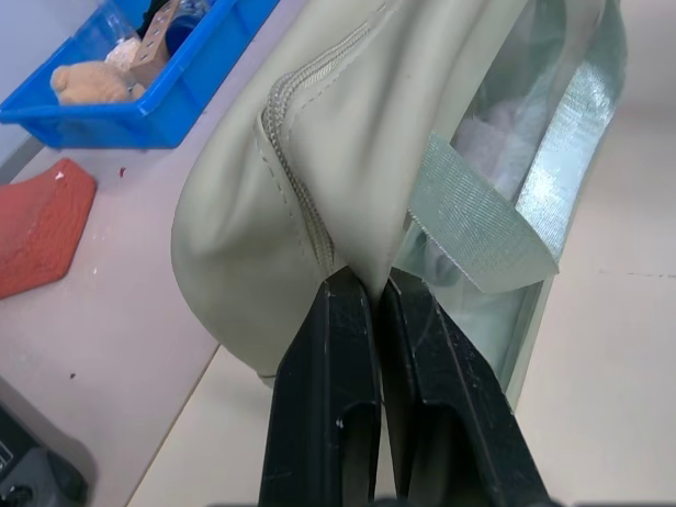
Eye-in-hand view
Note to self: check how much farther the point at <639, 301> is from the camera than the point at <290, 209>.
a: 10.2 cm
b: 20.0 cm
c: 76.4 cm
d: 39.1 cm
a

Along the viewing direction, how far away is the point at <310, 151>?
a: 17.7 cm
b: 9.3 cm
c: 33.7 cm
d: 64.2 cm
b

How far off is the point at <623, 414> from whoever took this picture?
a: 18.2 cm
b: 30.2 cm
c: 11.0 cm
a

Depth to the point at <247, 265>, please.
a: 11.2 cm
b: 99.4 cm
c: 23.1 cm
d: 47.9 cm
a

